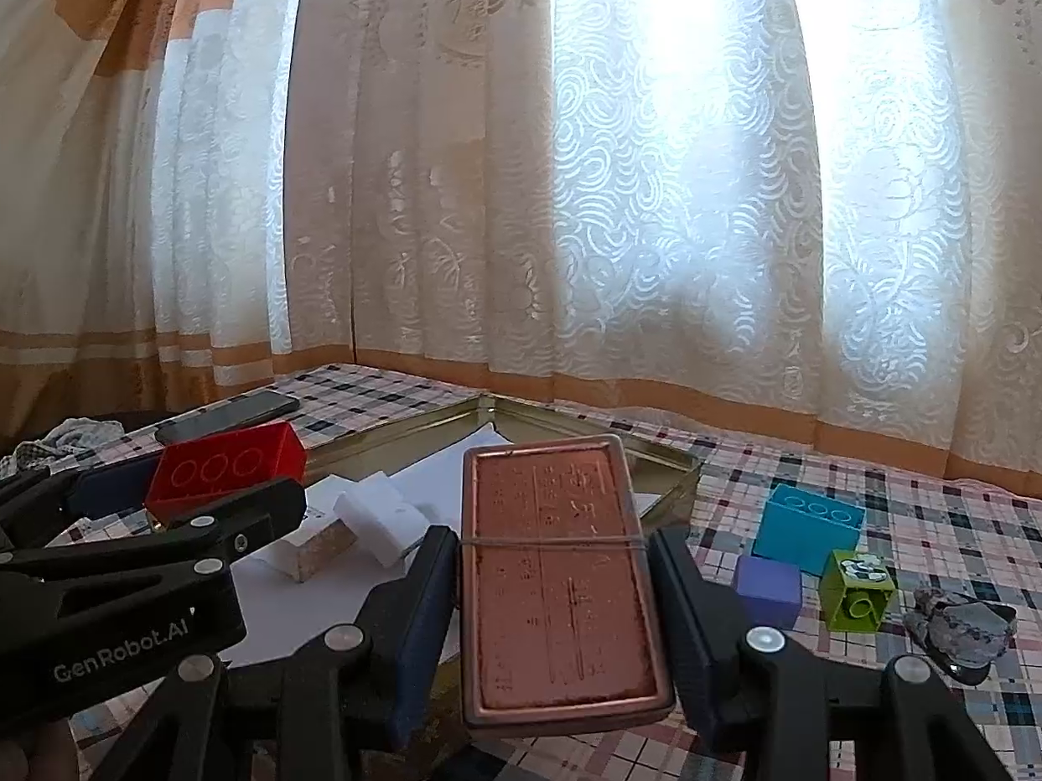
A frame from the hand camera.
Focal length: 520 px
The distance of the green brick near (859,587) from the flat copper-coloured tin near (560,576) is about 20.4 centimetres.
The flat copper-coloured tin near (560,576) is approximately 4.0 centimetres in width.
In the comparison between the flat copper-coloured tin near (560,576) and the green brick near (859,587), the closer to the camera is the flat copper-coloured tin.
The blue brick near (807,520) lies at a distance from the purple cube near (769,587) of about 5.4 centimetres.
